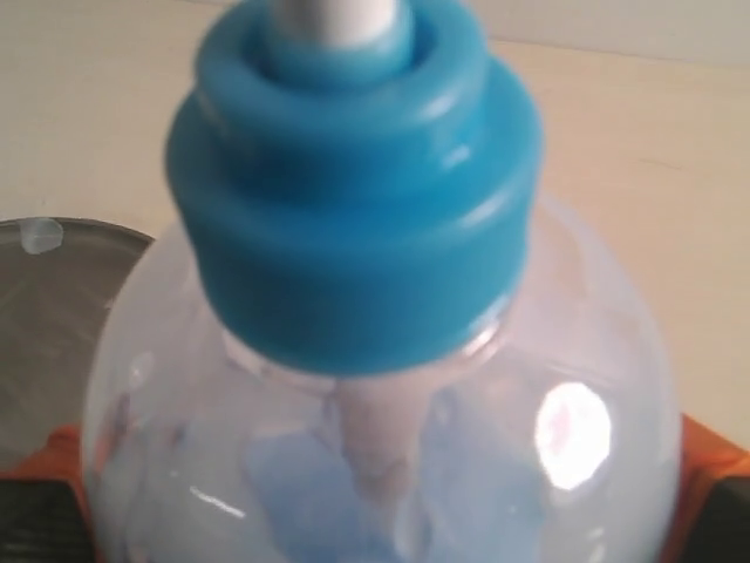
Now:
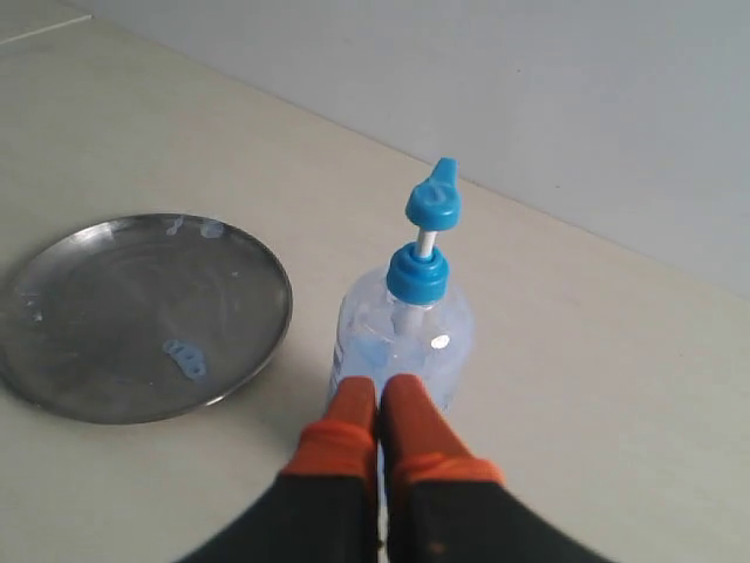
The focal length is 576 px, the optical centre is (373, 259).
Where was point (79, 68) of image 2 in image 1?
out of view
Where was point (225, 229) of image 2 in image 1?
[66, 228]
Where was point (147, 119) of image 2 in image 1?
out of view
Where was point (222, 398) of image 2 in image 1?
out of view
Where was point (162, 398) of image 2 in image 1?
out of view
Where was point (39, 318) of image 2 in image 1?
out of view
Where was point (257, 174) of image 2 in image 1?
[93, 116]
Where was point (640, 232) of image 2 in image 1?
[701, 23]
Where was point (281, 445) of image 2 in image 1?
out of view
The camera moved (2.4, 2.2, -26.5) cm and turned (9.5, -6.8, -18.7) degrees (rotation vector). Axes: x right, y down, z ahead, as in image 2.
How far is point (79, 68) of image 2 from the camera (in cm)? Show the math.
Same point in image 1: out of view, so can't triangulate
Depth ≈ 89.6 cm
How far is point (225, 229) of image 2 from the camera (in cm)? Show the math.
Same point in image 1: (66, 228)
Lens distortion: small
Corrected for the turn = (66, 228) rotated by (-9.5, 6.8, 18.7) degrees = (159, 241)
Disparity in x = 159 - 225 = -66 px
Pixels from centre = 159 - 373 = -214 px
Depth = (focal length × move right - pixels from centre × move ahead) / disparity = (576 × 2.4 - (-214) × (-26.5)) / (-66) = (1382.4 - 5671) / (-66) = -4288.6 / (-66) = 65.0 cm
